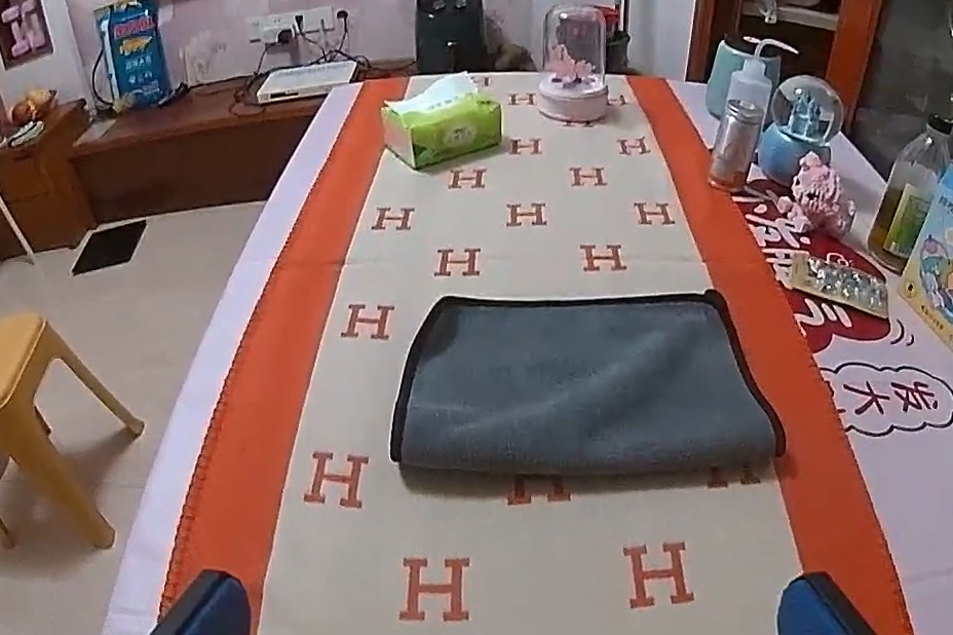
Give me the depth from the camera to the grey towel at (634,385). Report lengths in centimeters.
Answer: 50 cm.
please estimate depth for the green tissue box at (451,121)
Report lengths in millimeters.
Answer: I'd say 750 mm.
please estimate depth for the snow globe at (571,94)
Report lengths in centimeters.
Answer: It's 85 cm away.
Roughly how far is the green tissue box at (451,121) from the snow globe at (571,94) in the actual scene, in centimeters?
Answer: roughly 21 cm
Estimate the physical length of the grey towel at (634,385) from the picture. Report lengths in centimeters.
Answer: Around 29 cm, longest side.
